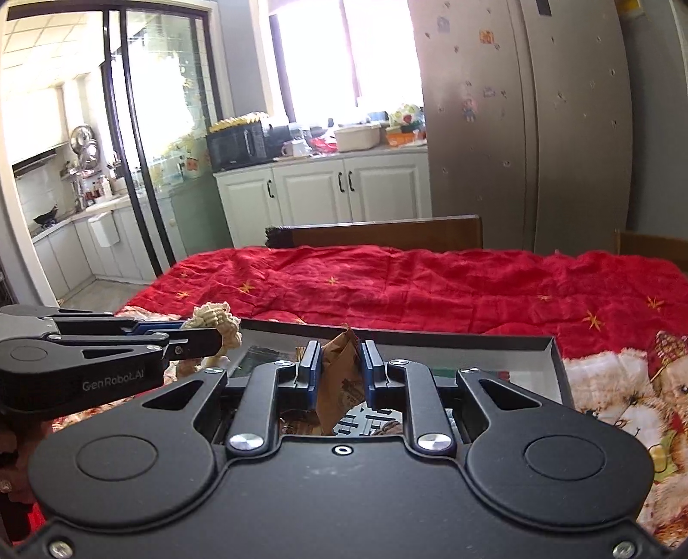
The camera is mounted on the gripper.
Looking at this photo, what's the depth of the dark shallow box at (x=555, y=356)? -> 217 millimeters
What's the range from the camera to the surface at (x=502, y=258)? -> 426 millimeters
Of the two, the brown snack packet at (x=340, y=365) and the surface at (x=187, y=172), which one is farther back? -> the surface at (x=187, y=172)
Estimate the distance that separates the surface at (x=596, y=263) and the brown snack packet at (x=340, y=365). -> 450 millimeters
